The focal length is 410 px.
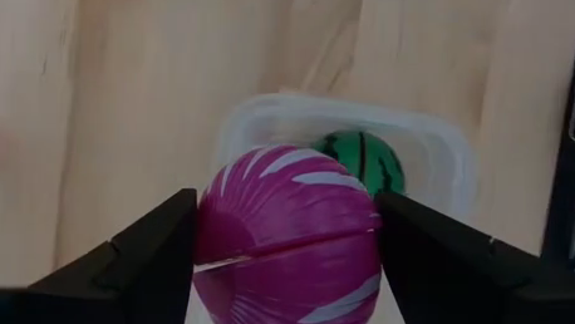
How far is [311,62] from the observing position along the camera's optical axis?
274 millimetres

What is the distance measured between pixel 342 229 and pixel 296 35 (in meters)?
0.207

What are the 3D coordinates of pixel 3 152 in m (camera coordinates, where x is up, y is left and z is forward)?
(0.006, 0.193, 0.258)

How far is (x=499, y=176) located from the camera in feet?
0.972

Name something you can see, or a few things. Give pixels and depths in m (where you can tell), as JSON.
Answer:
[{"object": "purple striped ball", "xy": [288, 251], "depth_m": 0.087}, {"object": "clear tub", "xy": [436, 151]}]

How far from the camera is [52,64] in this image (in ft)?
0.838

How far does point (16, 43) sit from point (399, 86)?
25.9cm

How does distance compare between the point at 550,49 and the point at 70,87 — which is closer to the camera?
the point at 70,87

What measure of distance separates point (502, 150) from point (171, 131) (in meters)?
0.229

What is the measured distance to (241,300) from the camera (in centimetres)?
9.0

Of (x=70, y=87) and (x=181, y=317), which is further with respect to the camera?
(x=70, y=87)

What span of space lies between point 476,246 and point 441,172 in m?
0.143

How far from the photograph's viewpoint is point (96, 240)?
0.271 m

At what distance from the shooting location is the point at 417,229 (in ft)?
0.280

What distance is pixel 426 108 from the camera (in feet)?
0.937

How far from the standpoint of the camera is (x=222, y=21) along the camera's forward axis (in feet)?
0.867

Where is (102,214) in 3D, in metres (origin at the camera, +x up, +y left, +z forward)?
(-0.036, 0.127, 0.270)

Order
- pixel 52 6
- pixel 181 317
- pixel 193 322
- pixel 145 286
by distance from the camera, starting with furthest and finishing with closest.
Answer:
pixel 193 322 → pixel 52 6 → pixel 181 317 → pixel 145 286
